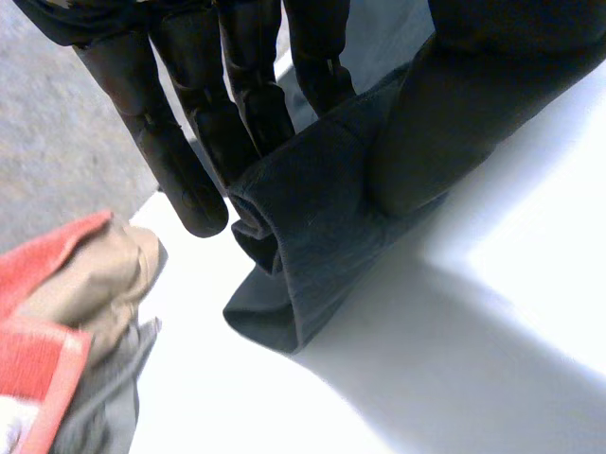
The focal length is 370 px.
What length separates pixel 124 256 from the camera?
0.359 meters

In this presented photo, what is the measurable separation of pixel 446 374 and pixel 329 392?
0.059 m

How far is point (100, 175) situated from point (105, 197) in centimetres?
3.5

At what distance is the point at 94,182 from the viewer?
1.890ft

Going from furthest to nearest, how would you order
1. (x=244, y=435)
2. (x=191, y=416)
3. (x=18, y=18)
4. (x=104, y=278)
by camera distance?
1. (x=18, y=18)
2. (x=104, y=278)
3. (x=191, y=416)
4. (x=244, y=435)

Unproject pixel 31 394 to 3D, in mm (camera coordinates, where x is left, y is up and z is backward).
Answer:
(173, -105, -235)

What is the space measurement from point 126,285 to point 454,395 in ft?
1.010

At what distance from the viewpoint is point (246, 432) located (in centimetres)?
19.9

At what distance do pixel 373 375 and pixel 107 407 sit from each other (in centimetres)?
19.6

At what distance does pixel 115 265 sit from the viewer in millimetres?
349

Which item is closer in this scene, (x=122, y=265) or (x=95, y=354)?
(x=95, y=354)

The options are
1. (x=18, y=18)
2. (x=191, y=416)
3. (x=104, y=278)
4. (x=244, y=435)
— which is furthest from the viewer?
(x=18, y=18)

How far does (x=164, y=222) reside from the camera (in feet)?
1.585

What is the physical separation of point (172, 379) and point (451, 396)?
0.193 metres

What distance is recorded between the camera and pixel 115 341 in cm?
30.8

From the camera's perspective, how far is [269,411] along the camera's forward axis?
20.0cm

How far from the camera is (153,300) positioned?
35.4 centimetres

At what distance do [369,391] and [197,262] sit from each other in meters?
0.225

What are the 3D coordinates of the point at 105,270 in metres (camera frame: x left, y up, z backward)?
(0.183, -0.037, -0.341)

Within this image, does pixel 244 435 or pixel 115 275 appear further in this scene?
pixel 115 275

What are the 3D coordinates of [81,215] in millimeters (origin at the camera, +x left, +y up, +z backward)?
(349, 24, -580)

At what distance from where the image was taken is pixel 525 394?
144mm

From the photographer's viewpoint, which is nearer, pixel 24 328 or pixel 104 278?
pixel 24 328
